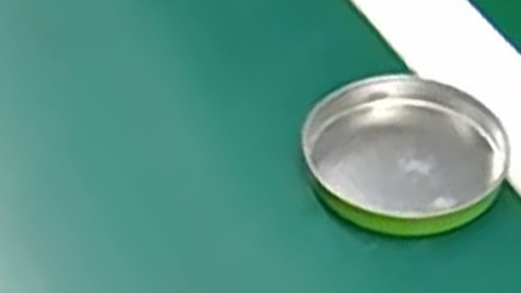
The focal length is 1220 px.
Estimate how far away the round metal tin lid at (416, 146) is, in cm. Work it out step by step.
Opposite edges: (301, 154), (509, 154)
Actual span ≈ 6.9 cm
Apparent span = 509 - 301 = 208 px
Distance from the camera = focal length × actual span / apparent span = 1220 × 6.9 / 208 = 40.5 cm
